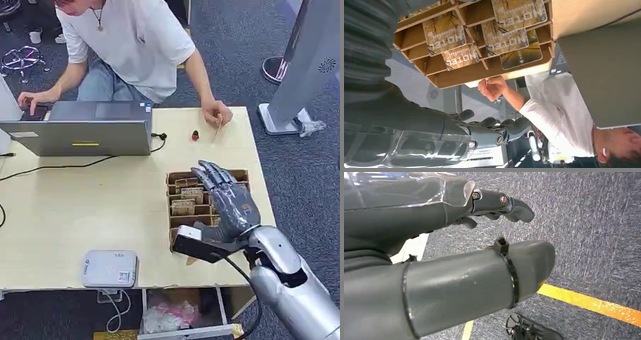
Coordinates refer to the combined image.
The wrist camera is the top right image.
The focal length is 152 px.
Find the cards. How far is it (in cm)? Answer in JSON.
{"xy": [444, 33], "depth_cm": 19.2}
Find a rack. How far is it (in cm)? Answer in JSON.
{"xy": [463, 75], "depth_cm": 25.7}
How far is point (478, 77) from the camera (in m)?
0.247
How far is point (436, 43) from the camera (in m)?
0.195
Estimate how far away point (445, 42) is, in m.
0.192
